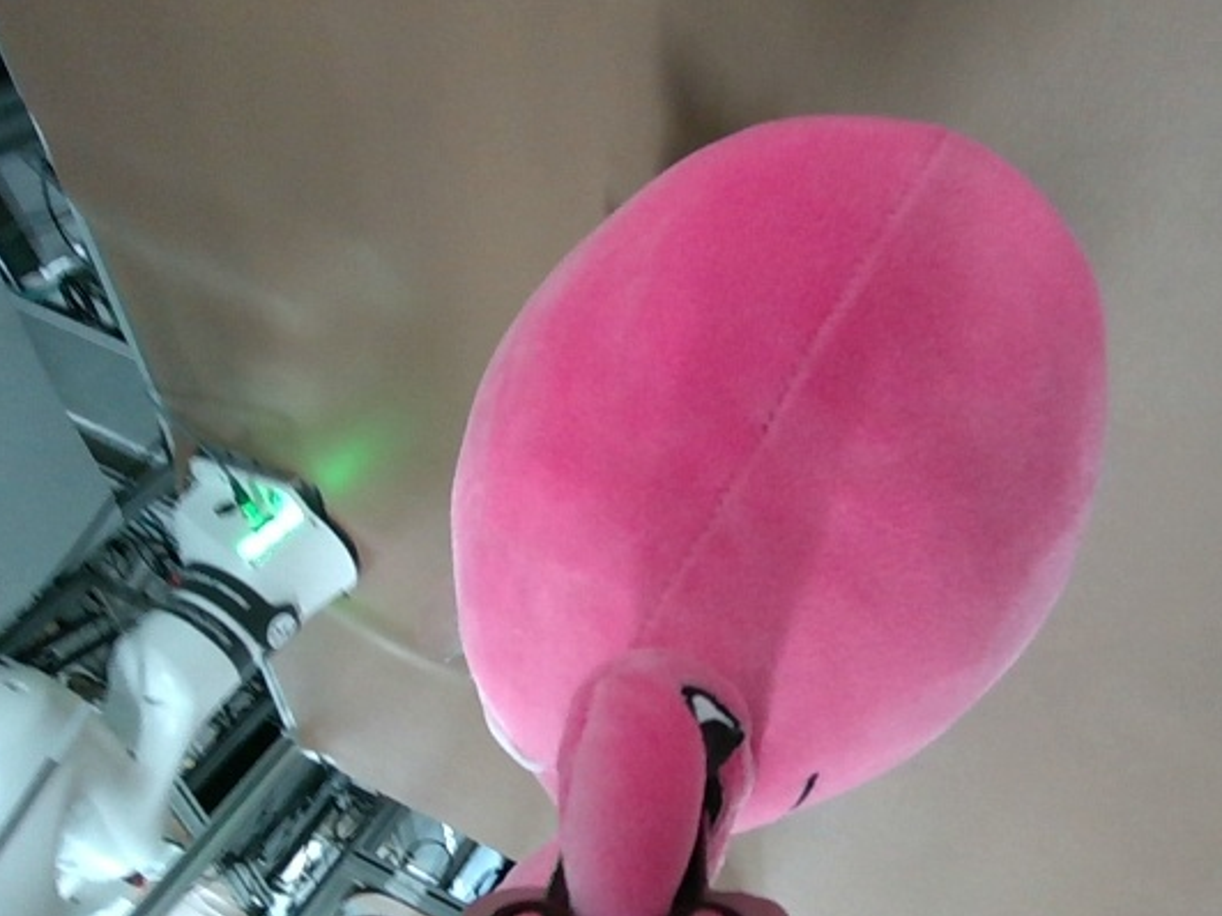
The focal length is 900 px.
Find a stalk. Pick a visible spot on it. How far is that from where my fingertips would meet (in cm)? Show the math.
Where the fingertips would meet: pixel (638, 894), depth ≈ 16.4 cm
Stalk: pixel (620, 871), depth ≈ 12.4 cm
Forward = object depth - fingertip depth = 12.4 - 16.4 = -4.0 cm
Right of the fingertips ≈ 0.0 cm
Down from the fingertips ≈ -1.9 cm
Straight-line distance = √(forward² + right² + down²) = √((-4.0)² + 0.0² + (-1.9)²) = 4.4 cm
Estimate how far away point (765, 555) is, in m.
0.170
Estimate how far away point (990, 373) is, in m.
0.176
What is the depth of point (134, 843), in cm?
80.8
